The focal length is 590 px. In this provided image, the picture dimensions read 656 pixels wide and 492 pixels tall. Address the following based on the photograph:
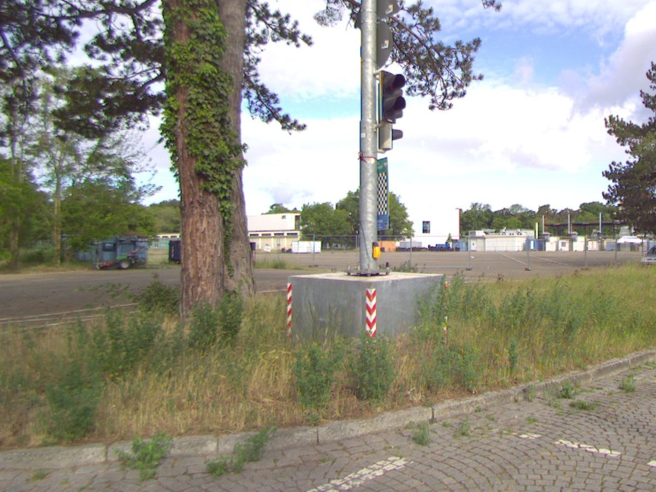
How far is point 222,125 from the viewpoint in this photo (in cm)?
928

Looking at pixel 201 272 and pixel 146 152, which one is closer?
pixel 201 272

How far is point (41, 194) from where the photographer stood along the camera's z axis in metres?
28.2

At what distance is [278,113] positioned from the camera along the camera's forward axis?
53.9ft

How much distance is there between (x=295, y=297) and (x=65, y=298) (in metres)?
9.24

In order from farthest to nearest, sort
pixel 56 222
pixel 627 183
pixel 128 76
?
pixel 627 183
pixel 56 222
pixel 128 76

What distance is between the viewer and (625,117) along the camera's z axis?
40019mm

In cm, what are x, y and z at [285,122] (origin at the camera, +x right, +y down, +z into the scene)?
(-114, -336, 1697)

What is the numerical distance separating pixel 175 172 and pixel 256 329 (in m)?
3.31

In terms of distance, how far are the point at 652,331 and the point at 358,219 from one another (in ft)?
16.1

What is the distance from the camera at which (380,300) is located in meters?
6.48

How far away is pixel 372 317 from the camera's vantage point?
6.43 metres

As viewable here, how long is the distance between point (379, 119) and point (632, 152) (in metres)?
35.3

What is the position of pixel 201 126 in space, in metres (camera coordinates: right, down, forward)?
(-1.81, -1.69, 9.00)

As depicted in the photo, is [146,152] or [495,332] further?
[146,152]

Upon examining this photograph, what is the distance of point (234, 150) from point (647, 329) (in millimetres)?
6951

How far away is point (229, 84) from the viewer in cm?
1101

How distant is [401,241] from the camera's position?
117ft

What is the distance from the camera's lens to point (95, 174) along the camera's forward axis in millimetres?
29685

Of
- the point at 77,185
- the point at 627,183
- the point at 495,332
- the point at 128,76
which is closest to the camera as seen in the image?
the point at 495,332

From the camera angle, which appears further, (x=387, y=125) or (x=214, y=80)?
(x=214, y=80)

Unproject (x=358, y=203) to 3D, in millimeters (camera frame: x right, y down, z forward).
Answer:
(395, -497, 7186)

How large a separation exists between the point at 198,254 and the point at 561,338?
17.5 ft
